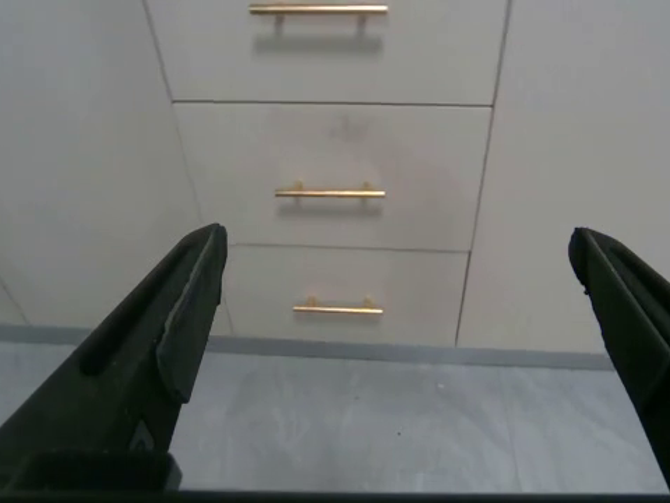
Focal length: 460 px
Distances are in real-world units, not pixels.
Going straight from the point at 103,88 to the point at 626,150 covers 67.8 centimetres.
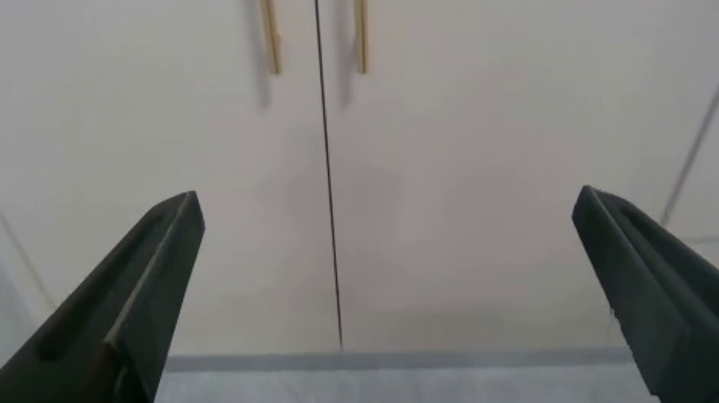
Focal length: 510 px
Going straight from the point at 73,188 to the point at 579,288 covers 66.8 centimetres.
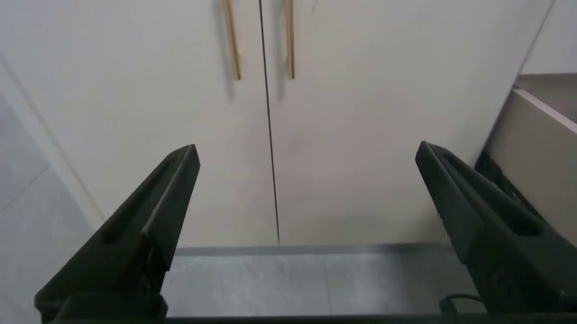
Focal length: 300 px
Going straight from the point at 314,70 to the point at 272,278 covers 59.0 centimetres.
